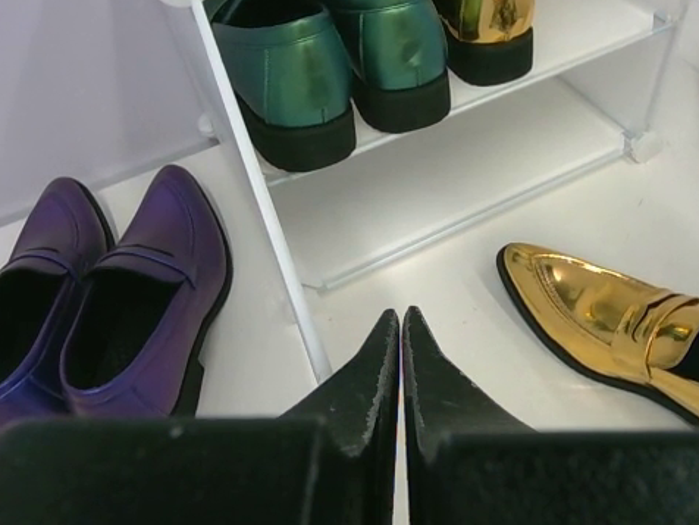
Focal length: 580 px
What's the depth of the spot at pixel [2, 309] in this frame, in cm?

~50.4 cm

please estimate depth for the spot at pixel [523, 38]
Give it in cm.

~47.1 cm

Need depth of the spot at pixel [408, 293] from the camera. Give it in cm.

~54.6 cm

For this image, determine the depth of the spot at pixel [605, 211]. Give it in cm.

~57.4 cm

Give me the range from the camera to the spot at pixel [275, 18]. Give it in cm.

~42.0 cm

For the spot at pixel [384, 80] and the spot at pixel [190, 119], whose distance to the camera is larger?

The spot at pixel [190, 119]

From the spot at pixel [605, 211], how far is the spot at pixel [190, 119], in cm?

~48.5 cm

